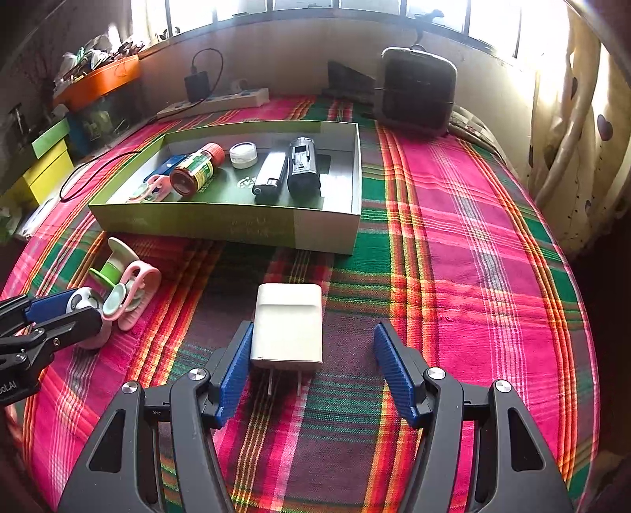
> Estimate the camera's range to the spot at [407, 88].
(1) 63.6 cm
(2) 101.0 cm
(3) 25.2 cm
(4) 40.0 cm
3
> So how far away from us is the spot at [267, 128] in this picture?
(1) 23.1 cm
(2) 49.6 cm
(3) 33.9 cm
1
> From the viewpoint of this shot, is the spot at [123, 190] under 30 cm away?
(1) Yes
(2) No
1
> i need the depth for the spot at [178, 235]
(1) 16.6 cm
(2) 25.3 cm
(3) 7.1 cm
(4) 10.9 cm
1
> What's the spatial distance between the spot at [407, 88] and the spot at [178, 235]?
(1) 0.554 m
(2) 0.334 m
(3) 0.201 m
2
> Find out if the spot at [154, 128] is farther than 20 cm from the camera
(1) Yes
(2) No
1
